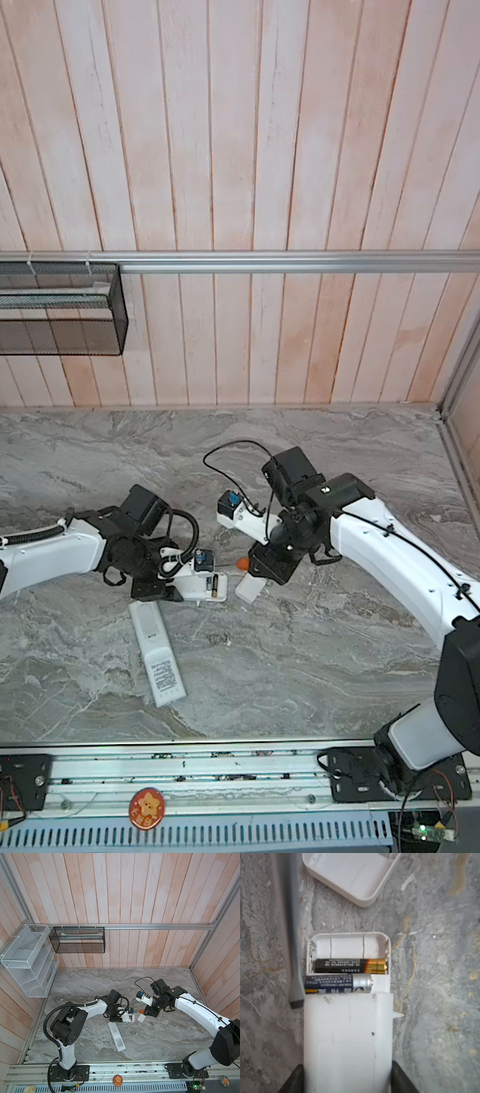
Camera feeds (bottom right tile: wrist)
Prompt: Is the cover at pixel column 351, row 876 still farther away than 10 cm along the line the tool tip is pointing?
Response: No.

